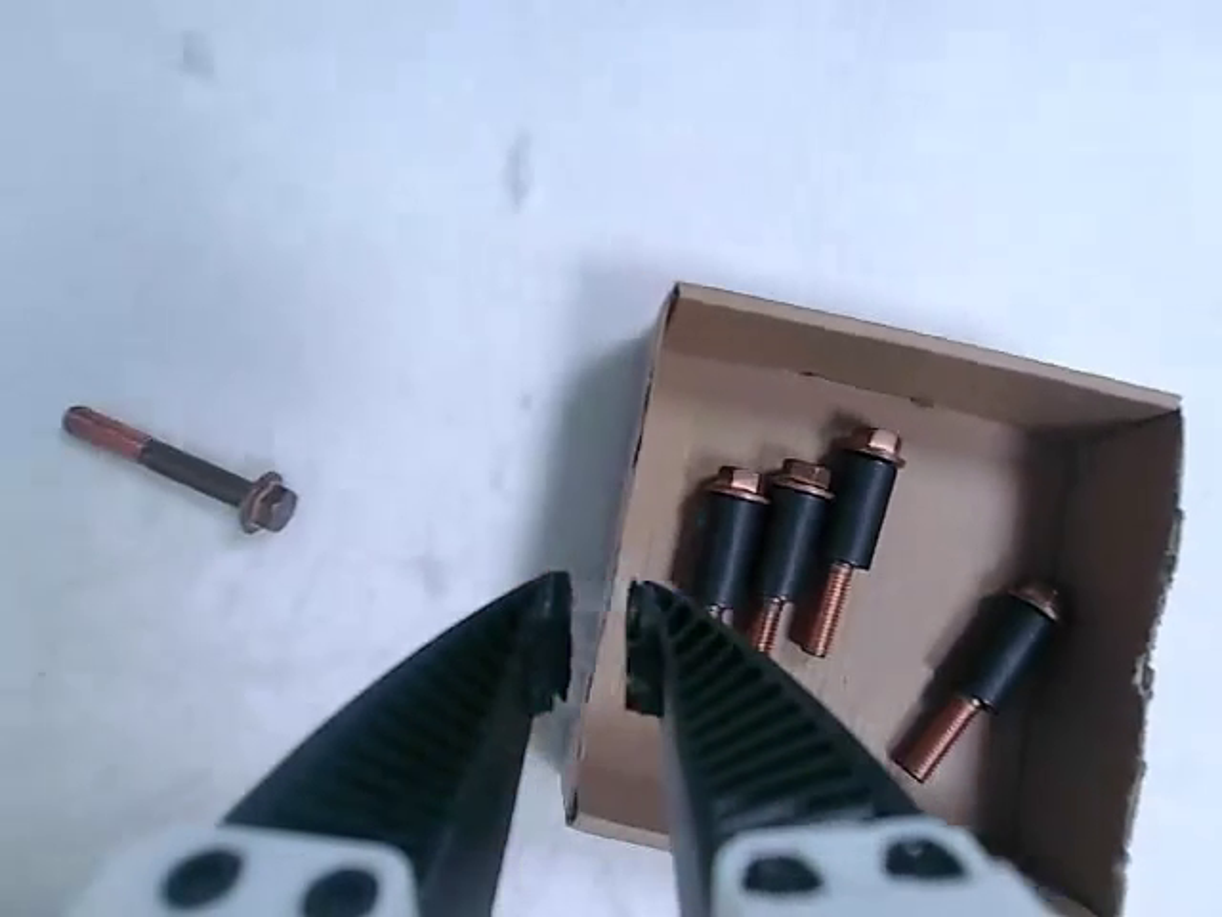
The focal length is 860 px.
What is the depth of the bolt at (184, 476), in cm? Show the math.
Physical span ~ 6.0 cm
Edge pixels: (88, 443), (292, 513)
Apparent span = sqrt((292 - 88)**2 + (513 - 443)**2) = 216 px
Depth = focal length * physical span / apparent span = 860 * 6.0 / 216 = 23.9 cm
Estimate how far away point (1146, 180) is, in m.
0.28
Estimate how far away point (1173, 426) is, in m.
0.23
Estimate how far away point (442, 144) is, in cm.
26.5
